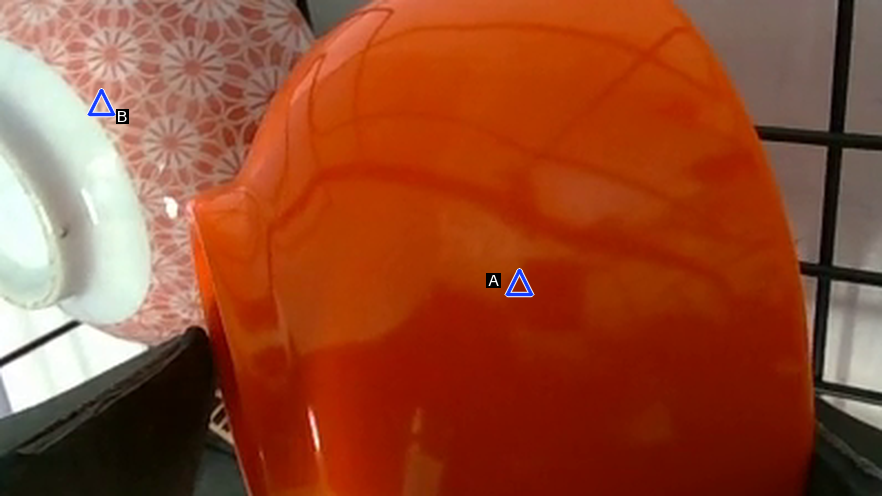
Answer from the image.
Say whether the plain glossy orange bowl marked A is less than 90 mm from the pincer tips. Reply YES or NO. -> YES
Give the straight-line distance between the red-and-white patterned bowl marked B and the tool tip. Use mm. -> The red-and-white patterned bowl marked B sits 93 mm from the gripper's fingertips.
